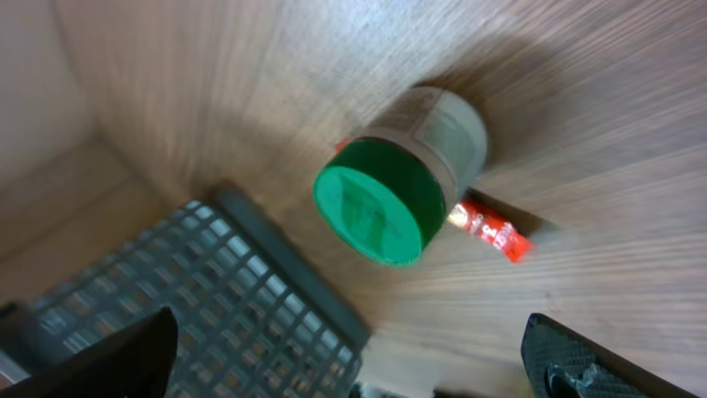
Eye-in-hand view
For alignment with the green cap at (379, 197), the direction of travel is right.
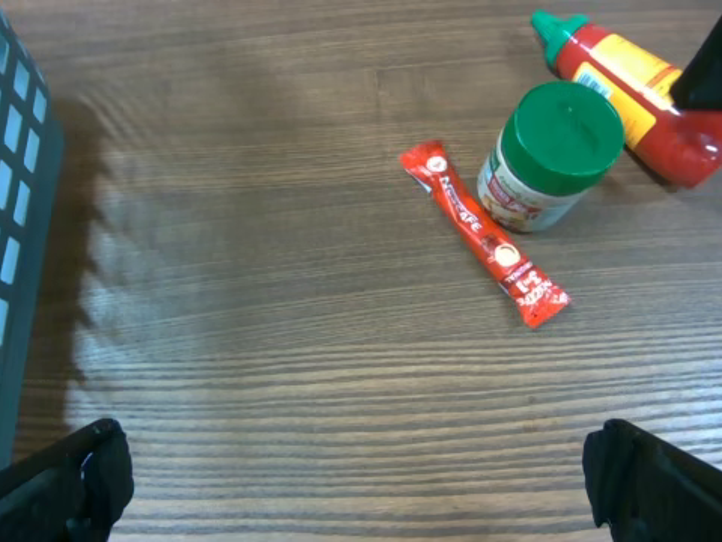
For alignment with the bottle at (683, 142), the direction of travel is right.
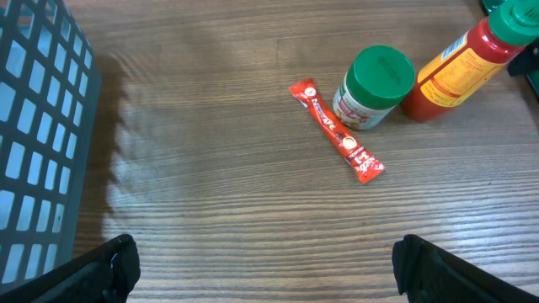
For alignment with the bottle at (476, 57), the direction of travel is right.
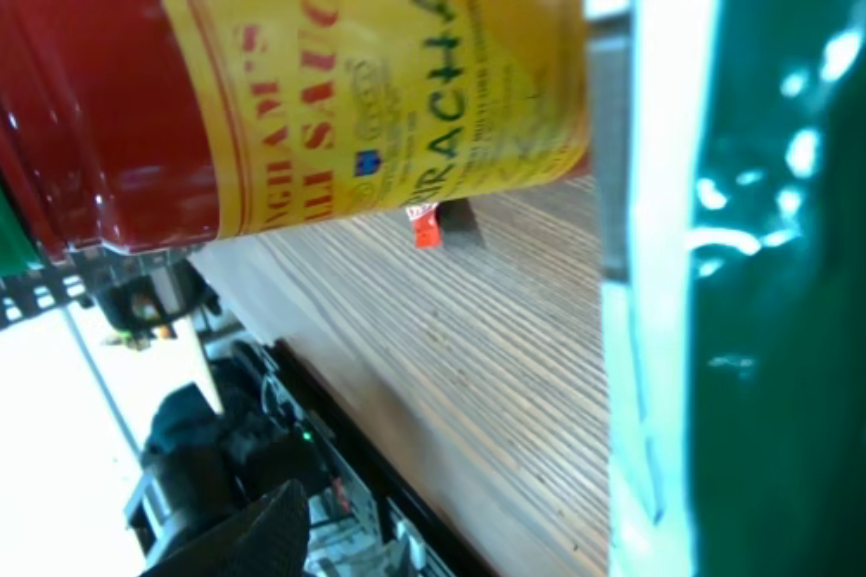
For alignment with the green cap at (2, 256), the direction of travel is left.
